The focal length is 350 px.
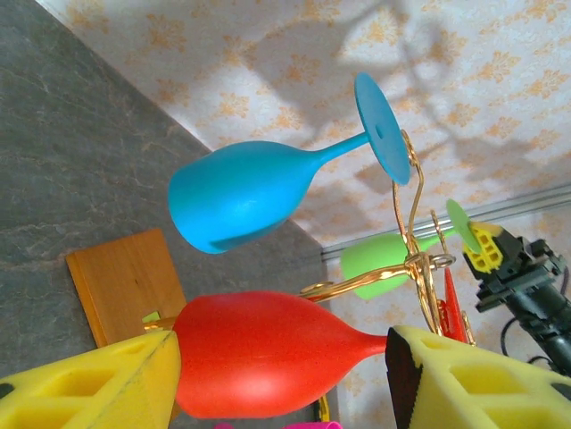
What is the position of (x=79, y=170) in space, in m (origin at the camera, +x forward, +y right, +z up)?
(0.398, -0.230, 0.051)

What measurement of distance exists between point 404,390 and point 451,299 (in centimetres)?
11.7

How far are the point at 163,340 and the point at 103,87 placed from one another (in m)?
0.48

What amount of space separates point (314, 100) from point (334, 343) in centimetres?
43.8

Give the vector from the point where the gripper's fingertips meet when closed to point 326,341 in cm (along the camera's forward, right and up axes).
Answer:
(10.5, 2.5, -3.7)

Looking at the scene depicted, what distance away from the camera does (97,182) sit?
0.41 metres

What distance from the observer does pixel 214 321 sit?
21.5 cm

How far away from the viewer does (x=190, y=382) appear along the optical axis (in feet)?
0.68

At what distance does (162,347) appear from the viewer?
0.08m

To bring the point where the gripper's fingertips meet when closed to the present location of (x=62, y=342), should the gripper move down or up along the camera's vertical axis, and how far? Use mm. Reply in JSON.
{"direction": "down", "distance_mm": 87}

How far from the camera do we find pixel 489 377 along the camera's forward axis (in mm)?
69

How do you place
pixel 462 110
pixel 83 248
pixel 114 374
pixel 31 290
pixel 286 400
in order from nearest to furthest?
pixel 114 374 → pixel 286 400 → pixel 31 290 → pixel 83 248 → pixel 462 110

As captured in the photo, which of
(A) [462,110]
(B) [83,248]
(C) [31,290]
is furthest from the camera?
(A) [462,110]

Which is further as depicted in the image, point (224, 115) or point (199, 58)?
point (224, 115)

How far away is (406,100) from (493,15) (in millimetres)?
152

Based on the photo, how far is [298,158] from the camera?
0.801 feet

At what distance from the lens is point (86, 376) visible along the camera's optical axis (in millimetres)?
73

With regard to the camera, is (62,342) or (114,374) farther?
(62,342)

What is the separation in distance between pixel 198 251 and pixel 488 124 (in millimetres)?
535

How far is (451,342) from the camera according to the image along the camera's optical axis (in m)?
0.08

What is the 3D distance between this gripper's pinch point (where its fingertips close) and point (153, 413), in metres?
0.04

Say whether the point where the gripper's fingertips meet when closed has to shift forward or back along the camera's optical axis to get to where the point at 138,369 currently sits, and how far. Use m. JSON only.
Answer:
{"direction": "back", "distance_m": 0.023}

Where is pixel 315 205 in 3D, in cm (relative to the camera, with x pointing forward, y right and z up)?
(81.9, 8.0, 2.4)

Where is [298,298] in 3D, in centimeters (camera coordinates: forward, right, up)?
(22.3, 1.1, -5.2)

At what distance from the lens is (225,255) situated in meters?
0.59

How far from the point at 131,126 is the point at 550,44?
1.929 ft

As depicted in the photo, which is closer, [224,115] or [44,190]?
[44,190]
